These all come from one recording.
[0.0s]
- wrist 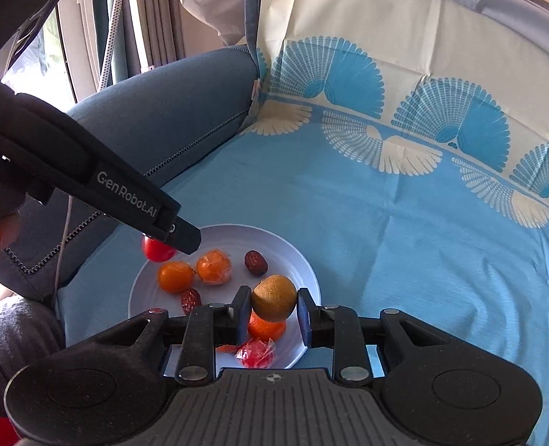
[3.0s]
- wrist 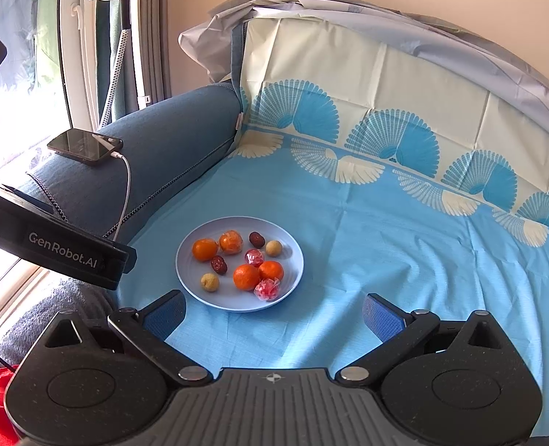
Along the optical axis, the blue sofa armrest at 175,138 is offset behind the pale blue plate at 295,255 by 9.4 centimetres.
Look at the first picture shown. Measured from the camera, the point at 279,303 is 12.8 centimetres away.
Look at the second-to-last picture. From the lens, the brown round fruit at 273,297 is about 12.9 centimetres away.
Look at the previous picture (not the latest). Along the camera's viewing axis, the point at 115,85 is 36.8 centimetres out.
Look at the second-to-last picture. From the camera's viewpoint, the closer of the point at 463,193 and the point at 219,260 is the point at 219,260.
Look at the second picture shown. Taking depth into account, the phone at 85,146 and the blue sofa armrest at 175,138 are 19.1 centimetres apart.
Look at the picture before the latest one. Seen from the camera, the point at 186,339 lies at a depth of 7.2 centimetres.
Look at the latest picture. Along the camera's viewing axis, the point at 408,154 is 65.4 centimetres out.
